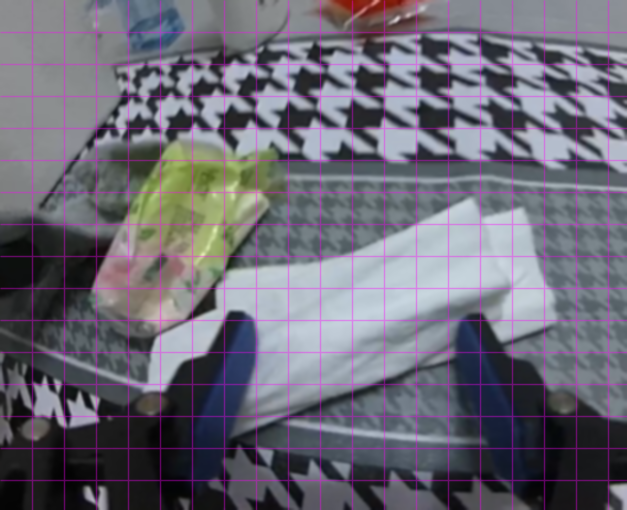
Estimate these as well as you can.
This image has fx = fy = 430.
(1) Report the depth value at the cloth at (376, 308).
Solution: 0.120 m.
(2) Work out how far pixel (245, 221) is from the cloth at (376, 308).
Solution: 0.067 m.
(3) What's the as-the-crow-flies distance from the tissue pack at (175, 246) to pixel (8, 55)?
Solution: 0.163 m.
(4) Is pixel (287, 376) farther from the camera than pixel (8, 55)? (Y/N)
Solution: N.
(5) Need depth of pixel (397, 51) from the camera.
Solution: 0.232 m.
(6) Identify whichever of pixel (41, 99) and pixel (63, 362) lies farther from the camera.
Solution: Pixel (41, 99).
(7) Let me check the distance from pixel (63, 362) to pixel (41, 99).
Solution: 0.153 m.
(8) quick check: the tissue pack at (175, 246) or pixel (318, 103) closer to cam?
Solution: The tissue pack at (175, 246).
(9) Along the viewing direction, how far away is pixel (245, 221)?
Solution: 0.162 m.
